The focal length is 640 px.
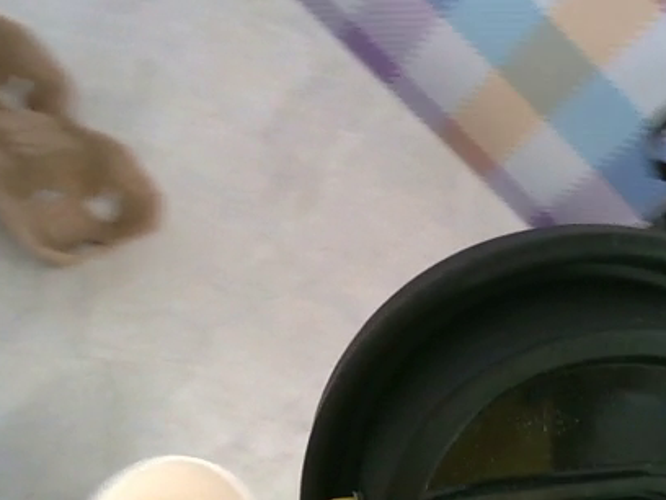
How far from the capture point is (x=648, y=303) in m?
0.086

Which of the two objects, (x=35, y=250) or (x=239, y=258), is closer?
(x=35, y=250)

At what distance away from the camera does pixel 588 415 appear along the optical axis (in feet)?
0.283

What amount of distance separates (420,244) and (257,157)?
186 millimetres

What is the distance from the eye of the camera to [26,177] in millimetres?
469

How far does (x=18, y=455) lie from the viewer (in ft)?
1.286

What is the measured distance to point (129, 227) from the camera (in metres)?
0.478

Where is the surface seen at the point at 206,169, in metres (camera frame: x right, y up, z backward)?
(-0.109, 0.069, -0.579)

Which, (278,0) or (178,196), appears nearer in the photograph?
(178,196)

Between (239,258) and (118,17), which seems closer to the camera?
(239,258)

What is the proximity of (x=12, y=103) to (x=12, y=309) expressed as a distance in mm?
172

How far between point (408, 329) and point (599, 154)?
2.478 feet

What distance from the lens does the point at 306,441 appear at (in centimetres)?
48.5

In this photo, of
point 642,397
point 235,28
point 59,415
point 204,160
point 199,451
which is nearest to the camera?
point 642,397

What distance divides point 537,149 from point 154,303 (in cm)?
53.1

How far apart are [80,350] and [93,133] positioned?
158mm

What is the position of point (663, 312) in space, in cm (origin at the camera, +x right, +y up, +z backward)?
(4.5, -0.9, -8.4)

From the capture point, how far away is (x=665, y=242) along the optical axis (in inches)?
3.49

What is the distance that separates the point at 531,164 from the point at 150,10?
18.69 inches

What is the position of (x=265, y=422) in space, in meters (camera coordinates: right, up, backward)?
(-0.050, -0.129, -0.478)

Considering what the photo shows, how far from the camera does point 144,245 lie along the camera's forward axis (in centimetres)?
50.9

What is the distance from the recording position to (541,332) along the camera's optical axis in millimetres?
81

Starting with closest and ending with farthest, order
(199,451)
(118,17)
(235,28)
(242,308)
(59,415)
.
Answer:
(59,415) < (199,451) < (242,308) < (118,17) < (235,28)
